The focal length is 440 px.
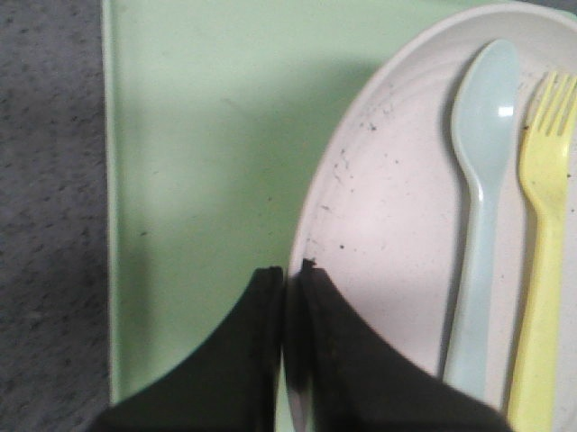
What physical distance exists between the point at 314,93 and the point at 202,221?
10.2 cm

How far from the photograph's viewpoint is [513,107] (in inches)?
6.93

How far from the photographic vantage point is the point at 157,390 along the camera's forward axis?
0.212ft

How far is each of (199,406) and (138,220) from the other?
15.6 cm

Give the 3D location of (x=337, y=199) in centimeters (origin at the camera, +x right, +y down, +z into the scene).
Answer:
(1.6, 0.1, 14.7)

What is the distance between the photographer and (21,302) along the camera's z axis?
0.588 feet

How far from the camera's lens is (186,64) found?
9.08 inches

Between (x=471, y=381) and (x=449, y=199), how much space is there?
7.1cm

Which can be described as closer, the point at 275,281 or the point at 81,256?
the point at 275,281

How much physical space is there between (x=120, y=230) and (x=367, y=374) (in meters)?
0.154

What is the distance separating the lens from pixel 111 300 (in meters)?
0.191

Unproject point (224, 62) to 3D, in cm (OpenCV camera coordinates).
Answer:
(-3.5, -7.2, 24.0)

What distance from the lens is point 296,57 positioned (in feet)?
0.849

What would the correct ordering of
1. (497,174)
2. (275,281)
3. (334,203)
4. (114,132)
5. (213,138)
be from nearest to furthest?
(275,281) → (334,203) → (497,174) → (114,132) → (213,138)

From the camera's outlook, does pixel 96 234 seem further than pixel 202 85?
No

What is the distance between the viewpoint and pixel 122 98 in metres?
0.209

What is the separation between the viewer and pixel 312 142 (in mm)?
251

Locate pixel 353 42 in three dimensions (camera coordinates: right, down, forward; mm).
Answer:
(41, -96, 278)

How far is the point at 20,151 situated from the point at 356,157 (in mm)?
144

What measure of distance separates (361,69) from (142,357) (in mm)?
202

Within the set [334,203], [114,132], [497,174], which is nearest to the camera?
[334,203]

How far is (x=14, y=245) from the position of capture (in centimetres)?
18.3
